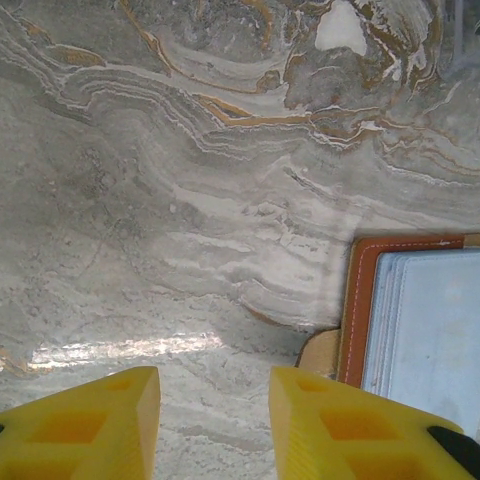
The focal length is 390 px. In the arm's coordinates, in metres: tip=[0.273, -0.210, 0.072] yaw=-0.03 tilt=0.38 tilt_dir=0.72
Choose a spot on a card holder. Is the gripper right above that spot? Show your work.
Card holder: at (440, 330)
Going straight down, the gripper lands at: (170, 305)
Error right in the picture ≈ 0.118 m
Error up in the picture ≈ -0.020 m
Picture right, in the arm's axes = (cos(yaw), sin(yaw)) = (cos(-0.03), sin(-0.03)) = (1.000, -0.030)
Picture up, in the arm's axes = (-sin(yaw), cos(yaw)) = (0.030, 1.000)
Move = error right × picture right + error up × picture up = 0.118 × (1.000, -0.030) + (-0.020) × (0.030, 1.000) = (0.117, -0.024) m
Target = tip + move = (0.273, -0.210) + (0.117, -0.024) = (0.390, -0.234) m
Distance to move = √(0.117² + (-0.024)²) = 0.119 m
Lined up (within 0.02 m)? 0.119 ≥ 0.02, so no
